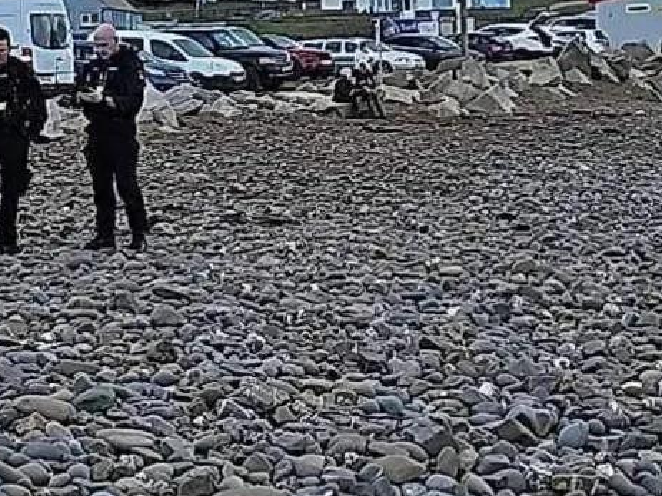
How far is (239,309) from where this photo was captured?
916 centimetres

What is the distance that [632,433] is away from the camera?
22.6 feet

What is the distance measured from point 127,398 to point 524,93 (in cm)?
2635

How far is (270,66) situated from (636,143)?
574 inches

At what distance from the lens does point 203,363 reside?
7.71 meters

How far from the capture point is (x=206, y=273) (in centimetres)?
1044

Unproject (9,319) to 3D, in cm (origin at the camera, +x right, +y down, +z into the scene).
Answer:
(-173, 38, 862)

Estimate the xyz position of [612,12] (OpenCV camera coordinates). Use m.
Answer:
(9.59, -8.03, 54.94)

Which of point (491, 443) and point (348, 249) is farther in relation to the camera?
point (348, 249)

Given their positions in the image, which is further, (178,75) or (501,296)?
(178,75)

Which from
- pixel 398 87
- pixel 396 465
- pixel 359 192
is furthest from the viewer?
pixel 398 87

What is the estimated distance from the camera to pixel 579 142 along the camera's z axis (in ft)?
75.4

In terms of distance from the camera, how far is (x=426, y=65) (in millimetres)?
43912

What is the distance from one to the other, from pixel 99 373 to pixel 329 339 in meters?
1.53

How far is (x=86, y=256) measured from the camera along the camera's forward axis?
1092 cm

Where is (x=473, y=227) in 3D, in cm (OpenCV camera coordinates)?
(119, -17, 1343)

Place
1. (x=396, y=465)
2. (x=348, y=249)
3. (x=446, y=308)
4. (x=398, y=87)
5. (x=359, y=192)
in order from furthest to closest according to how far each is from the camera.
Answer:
(x=398, y=87) → (x=359, y=192) → (x=348, y=249) → (x=446, y=308) → (x=396, y=465)

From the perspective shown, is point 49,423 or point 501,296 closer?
point 49,423

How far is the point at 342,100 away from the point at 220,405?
2089 cm

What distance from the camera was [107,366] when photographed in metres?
7.60

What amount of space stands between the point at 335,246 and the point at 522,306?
270 centimetres

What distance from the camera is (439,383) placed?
7.63 meters

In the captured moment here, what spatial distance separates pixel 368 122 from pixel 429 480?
64.6 feet
